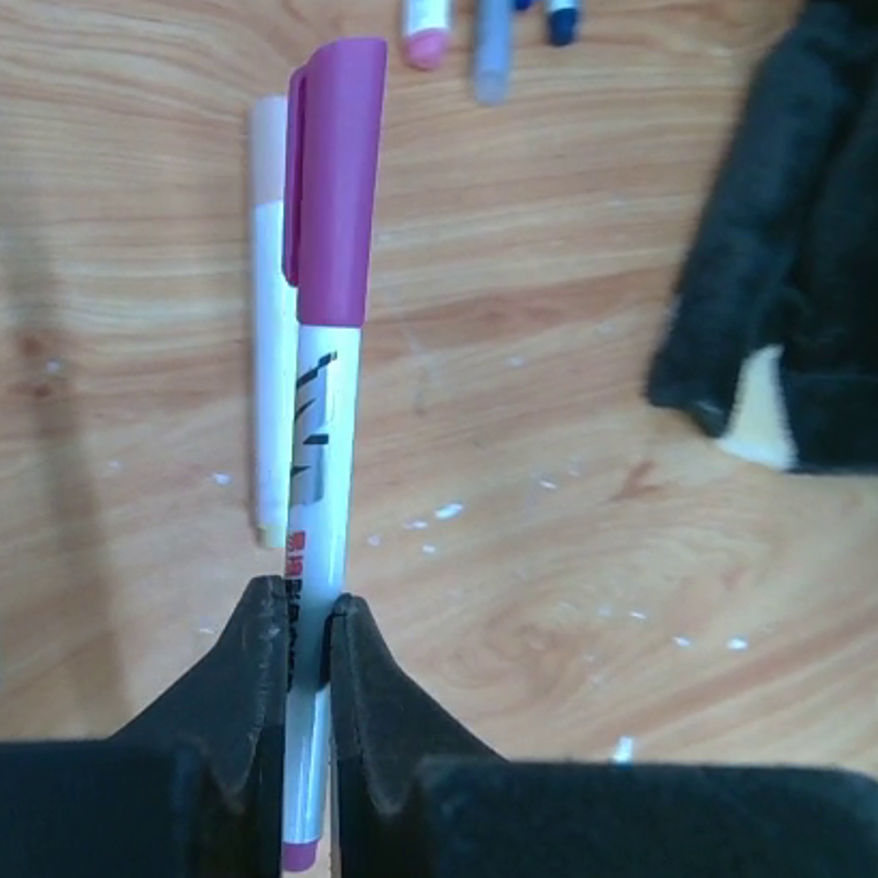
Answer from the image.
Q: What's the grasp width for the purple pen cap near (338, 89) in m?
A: 0.014 m
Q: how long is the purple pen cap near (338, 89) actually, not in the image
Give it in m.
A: 0.040 m
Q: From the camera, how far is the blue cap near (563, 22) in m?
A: 0.274 m
